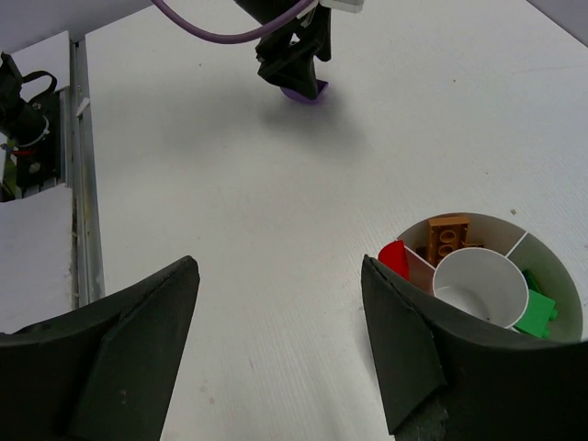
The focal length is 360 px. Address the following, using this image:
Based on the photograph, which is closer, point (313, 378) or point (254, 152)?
point (313, 378)

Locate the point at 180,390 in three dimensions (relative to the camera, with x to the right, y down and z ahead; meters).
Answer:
(-0.120, 0.174, 0.377)

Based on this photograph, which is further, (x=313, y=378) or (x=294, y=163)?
(x=294, y=163)

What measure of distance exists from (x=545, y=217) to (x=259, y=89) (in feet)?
1.38

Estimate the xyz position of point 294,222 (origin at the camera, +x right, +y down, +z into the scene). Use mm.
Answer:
(0, -4, 440)

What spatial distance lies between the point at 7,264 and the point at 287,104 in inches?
18.00

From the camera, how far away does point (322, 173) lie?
465 mm

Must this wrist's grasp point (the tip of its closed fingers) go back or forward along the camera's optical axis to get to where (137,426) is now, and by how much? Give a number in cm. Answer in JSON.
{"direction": "back", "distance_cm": 5.6}

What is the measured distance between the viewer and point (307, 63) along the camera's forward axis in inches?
16.21

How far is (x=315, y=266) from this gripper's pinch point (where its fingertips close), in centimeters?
26.4

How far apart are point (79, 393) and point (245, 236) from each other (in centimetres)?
37.9

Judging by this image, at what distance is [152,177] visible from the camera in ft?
1.71

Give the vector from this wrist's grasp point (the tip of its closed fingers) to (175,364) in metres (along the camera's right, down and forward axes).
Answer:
(-0.035, 0.031, -0.026)

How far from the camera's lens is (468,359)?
6.1 cm

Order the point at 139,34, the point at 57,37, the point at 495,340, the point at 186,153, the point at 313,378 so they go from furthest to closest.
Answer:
1. the point at 57,37
2. the point at 139,34
3. the point at 186,153
4. the point at 313,378
5. the point at 495,340

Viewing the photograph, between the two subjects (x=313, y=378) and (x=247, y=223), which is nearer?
(x=313, y=378)

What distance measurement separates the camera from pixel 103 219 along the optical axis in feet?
1.66

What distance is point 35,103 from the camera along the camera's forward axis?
647mm

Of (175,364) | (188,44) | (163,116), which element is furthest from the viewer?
(188,44)

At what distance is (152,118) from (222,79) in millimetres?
131

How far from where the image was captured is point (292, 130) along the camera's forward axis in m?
0.51

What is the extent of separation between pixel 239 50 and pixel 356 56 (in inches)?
8.05

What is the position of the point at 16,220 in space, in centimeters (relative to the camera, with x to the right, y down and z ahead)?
(-41.7, -0.9, 53.5)

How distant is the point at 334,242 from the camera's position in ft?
1.37

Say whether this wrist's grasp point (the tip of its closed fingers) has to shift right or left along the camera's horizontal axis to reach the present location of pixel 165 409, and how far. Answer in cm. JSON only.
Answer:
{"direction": "left", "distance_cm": 3.5}

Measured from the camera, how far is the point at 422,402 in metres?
0.08

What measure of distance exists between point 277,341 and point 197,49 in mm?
534
